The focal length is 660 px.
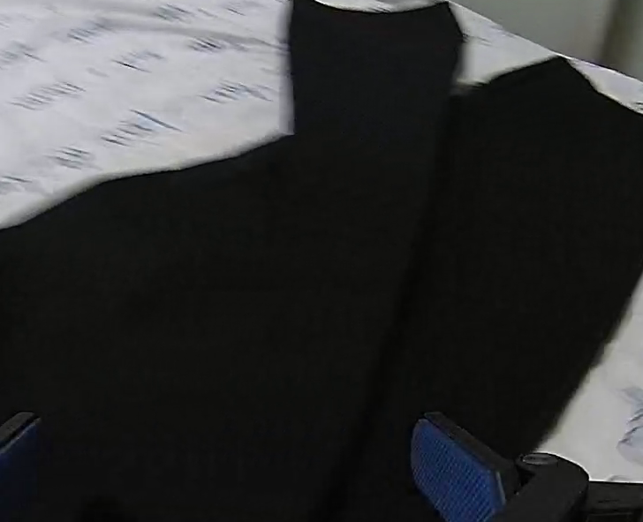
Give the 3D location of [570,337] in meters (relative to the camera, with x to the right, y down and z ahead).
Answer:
(0.098, 0.030, 0.244)

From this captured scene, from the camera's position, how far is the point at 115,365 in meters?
0.201

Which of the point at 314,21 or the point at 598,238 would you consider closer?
the point at 598,238

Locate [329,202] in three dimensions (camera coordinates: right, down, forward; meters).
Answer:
(0.004, -0.025, 0.283)

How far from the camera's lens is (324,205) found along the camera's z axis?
281mm

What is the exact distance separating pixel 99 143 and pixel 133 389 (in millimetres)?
155

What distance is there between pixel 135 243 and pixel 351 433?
4.33 inches

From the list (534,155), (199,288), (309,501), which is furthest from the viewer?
(534,155)

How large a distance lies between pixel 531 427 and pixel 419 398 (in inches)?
1.58

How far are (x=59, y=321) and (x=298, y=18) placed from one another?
0.301 m

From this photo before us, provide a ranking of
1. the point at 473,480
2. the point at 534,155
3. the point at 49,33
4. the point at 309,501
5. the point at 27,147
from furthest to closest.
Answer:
the point at 49,33, the point at 534,155, the point at 27,147, the point at 309,501, the point at 473,480

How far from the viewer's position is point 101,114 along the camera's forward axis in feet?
1.070

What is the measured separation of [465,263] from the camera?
0.269 metres

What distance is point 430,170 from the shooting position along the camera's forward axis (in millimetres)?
315

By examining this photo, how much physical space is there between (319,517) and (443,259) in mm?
129

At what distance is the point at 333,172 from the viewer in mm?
301

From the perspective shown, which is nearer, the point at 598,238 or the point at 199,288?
the point at 199,288

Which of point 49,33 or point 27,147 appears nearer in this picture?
point 27,147

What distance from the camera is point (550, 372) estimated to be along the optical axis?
22.9cm

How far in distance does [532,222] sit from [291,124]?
0.425ft

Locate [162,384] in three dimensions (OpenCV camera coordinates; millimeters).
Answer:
(-49, 39, 199)

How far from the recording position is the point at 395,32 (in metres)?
0.435

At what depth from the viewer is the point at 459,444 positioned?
4.77 inches
